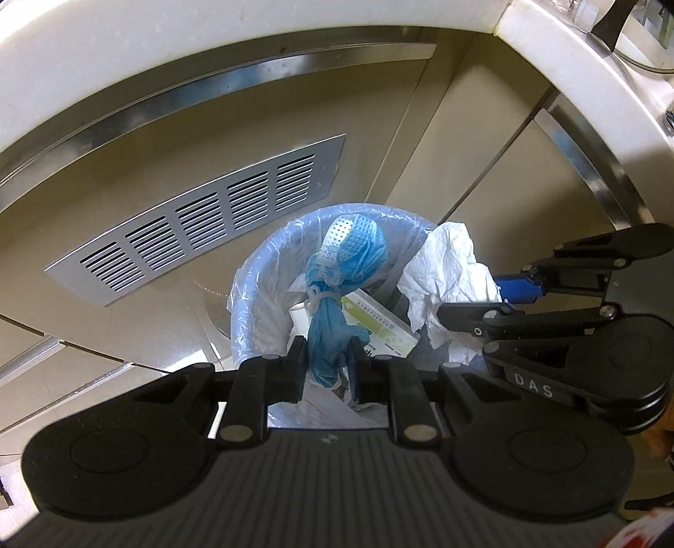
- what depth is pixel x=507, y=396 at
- approx. 7.1 cm
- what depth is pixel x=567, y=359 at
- approx. 8.5 cm
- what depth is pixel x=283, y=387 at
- approx. 9.7 cm
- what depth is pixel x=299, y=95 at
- approx. 15.2 cm
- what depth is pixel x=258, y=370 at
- approx. 9.2 cm
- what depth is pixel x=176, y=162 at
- approx. 14.5 cm
